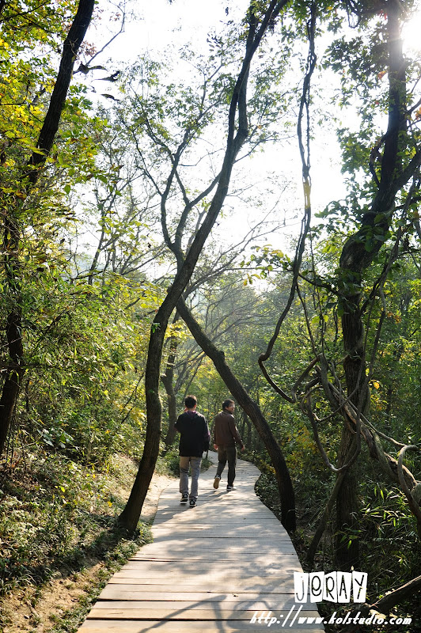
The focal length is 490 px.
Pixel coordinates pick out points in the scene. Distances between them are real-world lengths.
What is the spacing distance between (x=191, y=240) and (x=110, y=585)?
610 inches

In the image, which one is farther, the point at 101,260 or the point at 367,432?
the point at 101,260

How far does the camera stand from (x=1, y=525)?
464 cm

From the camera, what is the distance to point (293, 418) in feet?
33.9

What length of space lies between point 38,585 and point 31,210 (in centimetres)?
335

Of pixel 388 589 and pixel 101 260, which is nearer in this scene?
pixel 388 589

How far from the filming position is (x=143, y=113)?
13.1 m

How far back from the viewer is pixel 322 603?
491 cm

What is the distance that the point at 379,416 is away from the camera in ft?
29.7

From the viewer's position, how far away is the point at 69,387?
18.6 feet

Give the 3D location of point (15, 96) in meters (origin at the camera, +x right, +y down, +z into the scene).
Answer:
(-2.13, -2.41, 5.38)

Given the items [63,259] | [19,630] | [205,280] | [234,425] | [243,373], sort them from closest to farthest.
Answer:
[19,630]
[63,259]
[234,425]
[205,280]
[243,373]

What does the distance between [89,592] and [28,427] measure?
6.14 ft

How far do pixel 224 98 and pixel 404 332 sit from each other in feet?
24.5

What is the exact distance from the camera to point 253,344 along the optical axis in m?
24.0

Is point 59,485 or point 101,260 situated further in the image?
point 101,260

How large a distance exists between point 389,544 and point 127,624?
2649mm

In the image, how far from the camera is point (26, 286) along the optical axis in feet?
13.5

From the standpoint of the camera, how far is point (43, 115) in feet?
21.0

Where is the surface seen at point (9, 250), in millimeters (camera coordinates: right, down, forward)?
(-1704, -561, 4176)

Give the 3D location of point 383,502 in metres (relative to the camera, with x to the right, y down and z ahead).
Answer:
(1.88, 2.03, 5.35)

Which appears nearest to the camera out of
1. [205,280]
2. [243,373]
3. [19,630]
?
[19,630]

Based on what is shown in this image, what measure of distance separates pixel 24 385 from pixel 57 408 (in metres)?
0.96
